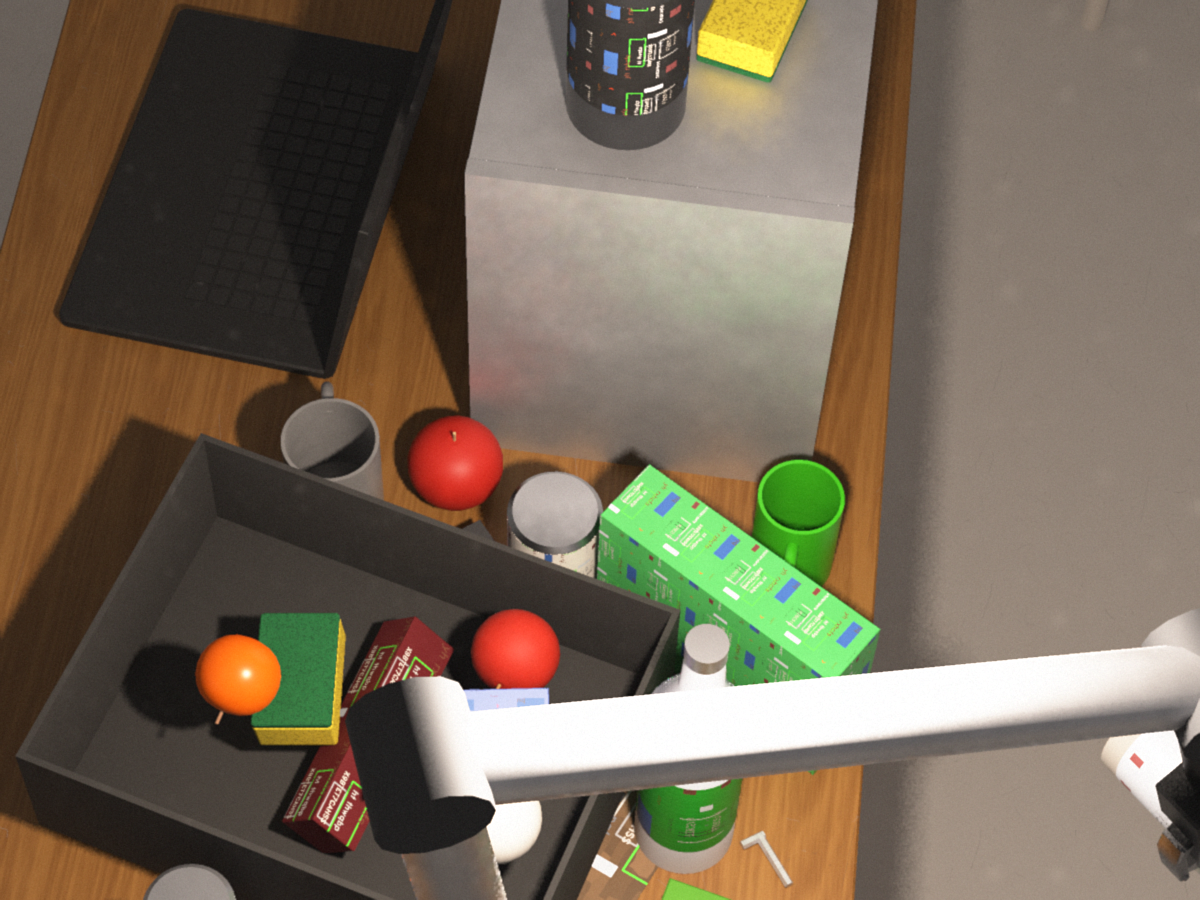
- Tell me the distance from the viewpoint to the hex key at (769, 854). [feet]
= 7.0
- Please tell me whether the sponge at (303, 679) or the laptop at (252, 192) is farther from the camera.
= laptop
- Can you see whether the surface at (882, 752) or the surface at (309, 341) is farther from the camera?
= surface at (309, 341)
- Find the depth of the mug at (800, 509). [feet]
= 7.4
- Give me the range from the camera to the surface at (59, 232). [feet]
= 7.9
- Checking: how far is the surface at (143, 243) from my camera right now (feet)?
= 7.9
